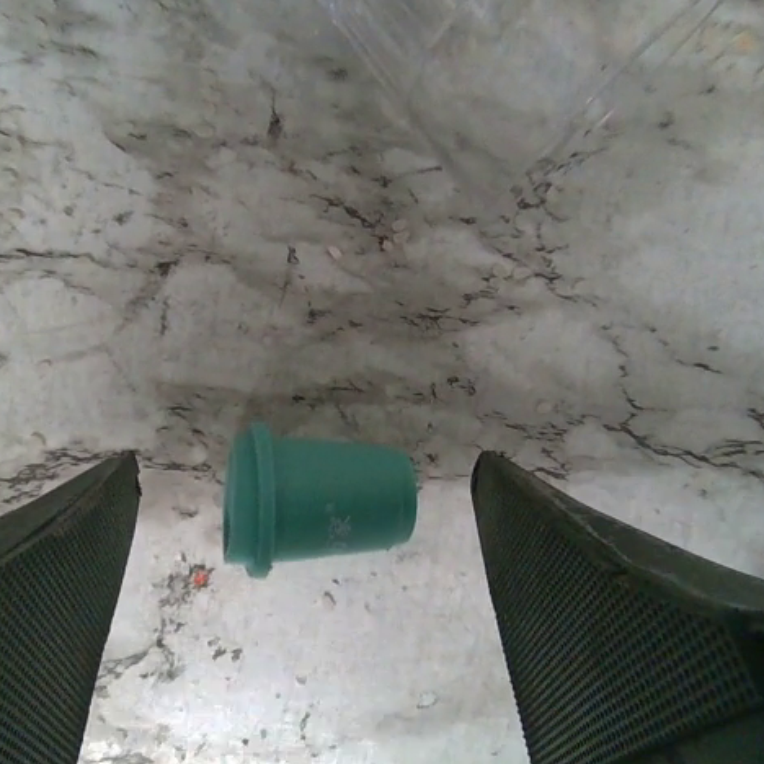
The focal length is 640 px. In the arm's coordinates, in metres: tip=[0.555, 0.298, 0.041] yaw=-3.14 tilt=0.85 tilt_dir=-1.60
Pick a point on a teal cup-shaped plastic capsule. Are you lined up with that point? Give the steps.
Teal cup-shaped plastic capsule: pixel (320, 501)
Going straight down, the gripper lands at: (291, 473)
Gap right in the image ≈ 0.006 m
Gap up in the image ≈ -0.006 m
Image right, in the arm's axes = (cos(yaw), sin(yaw)) = (cos(-3.14), sin(-3.14)) = (-1.000, -0.002)
Image up, in the arm's axes = (-sin(yaw), cos(yaw)) = (0.002, -1.000)
Move = gap right × image right + gap up × image up = 0.006 × (-1.000, -0.002) + (-0.006) × (0.002, -1.000) = (-0.006, 0.006) m
New position = tip + move = (0.555, 0.298) + (-0.006, 0.006) = (0.549, 0.304) m
Distance to move = √((-0.006)² + 0.006²) = 0.008 m
Lined up (within 0.02 m)? 0.008 < 0.02, so yes
